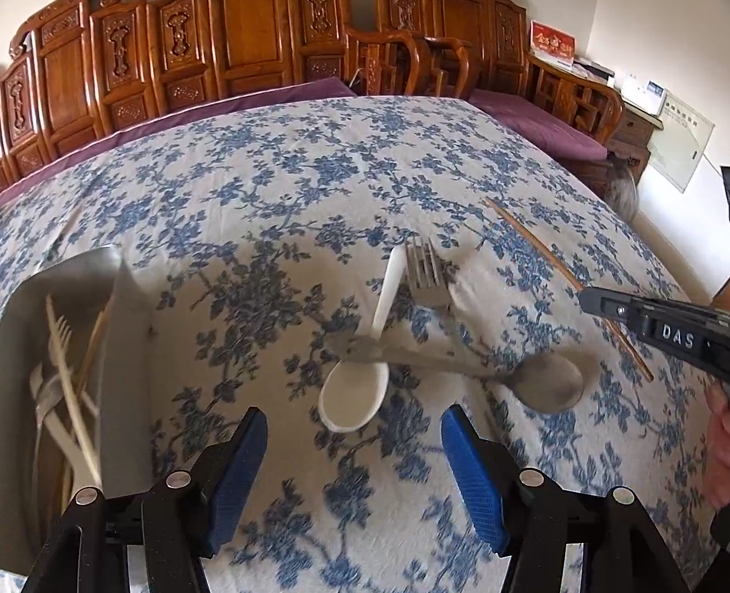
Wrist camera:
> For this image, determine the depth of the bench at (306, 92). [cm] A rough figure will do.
That's 91 centimeters.
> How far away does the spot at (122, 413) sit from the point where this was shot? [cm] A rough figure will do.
13 centimeters from the camera.
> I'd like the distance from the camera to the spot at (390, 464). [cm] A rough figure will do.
Somewhere near 16 centimeters.
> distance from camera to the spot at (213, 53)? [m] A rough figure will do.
I'd estimate 0.83 meters.
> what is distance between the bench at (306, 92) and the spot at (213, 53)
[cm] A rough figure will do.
Estimated: 38 centimeters.
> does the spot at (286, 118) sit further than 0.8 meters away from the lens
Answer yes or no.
no
